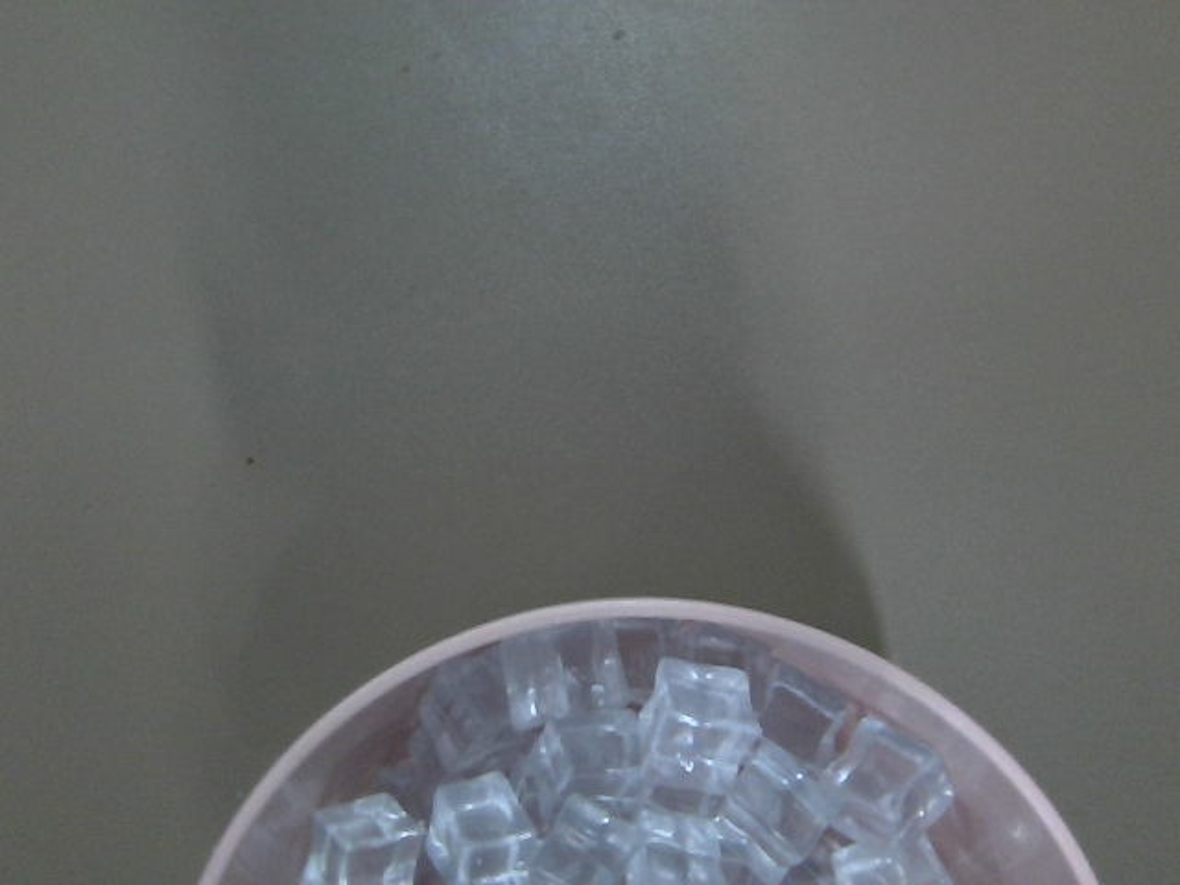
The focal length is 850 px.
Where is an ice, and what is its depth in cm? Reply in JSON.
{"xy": [365, 843], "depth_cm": 21.0}
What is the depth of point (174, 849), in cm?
27.5
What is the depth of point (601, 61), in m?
0.263
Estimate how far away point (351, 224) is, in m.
0.266
